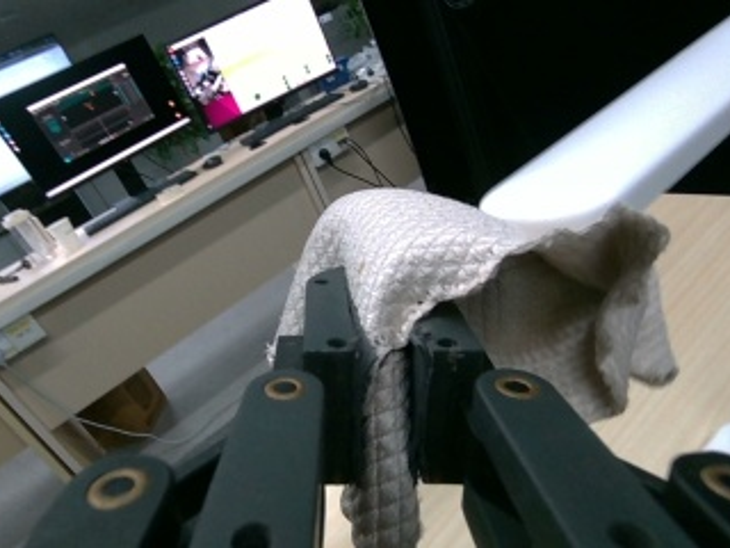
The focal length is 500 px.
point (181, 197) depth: 61 inches.
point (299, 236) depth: 73 inches.
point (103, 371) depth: 60 inches.
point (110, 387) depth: 61 inches.
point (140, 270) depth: 60 inches.
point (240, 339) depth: 88 inches.
